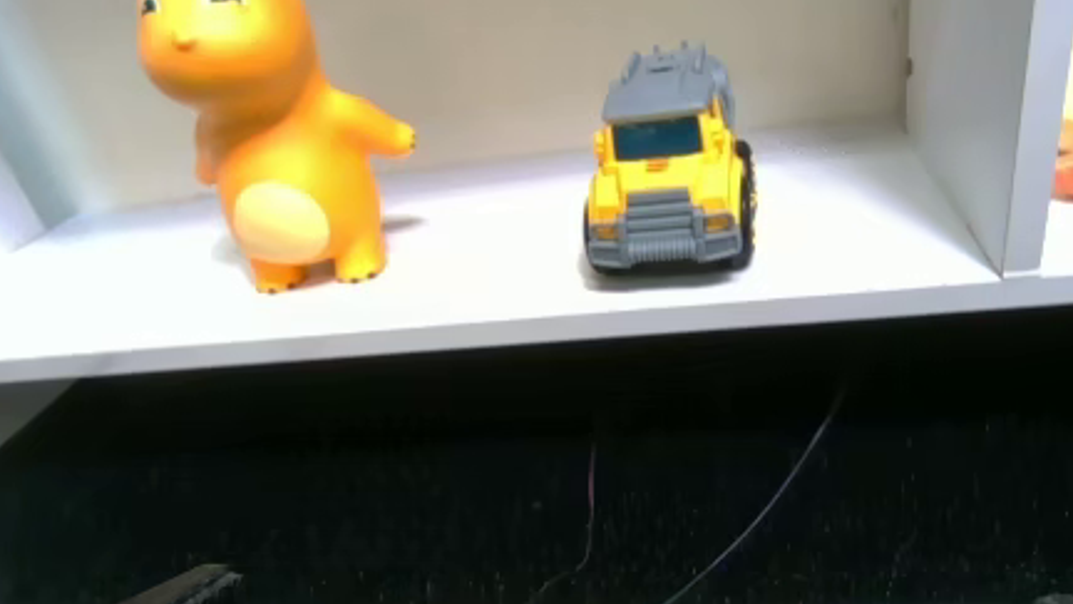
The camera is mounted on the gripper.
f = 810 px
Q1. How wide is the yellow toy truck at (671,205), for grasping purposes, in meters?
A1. The yellow toy truck at (671,205) has a width of 0.058 m.

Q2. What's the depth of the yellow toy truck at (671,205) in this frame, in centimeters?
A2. The depth of the yellow toy truck at (671,205) is 28.4 cm.

